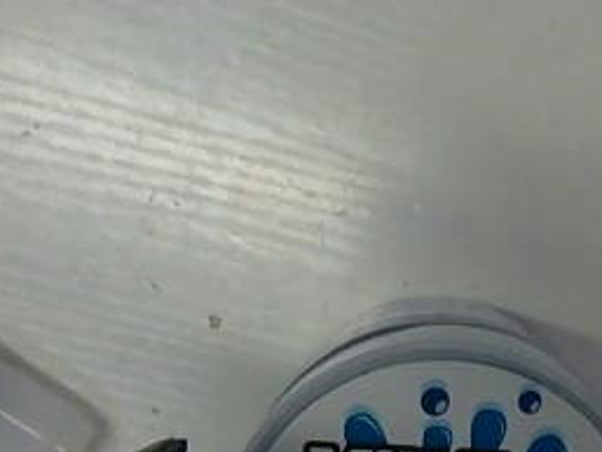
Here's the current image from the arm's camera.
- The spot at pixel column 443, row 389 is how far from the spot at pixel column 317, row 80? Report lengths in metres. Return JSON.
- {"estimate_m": 0.090}
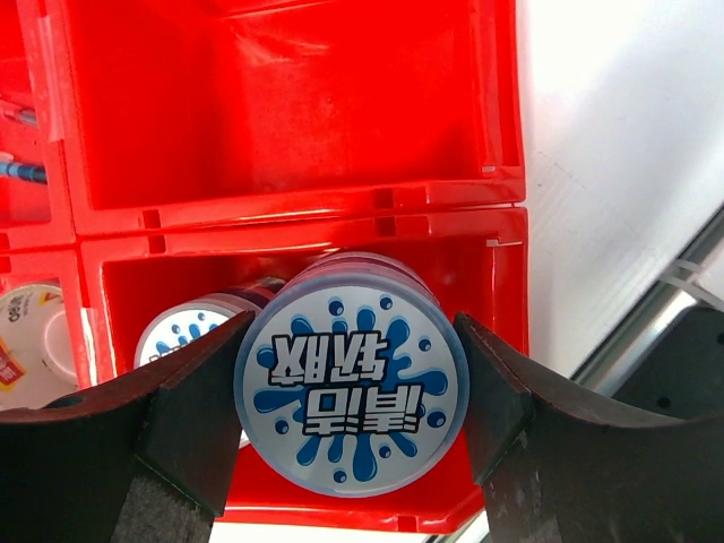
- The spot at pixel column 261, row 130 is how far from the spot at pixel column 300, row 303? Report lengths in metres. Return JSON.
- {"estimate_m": 0.155}
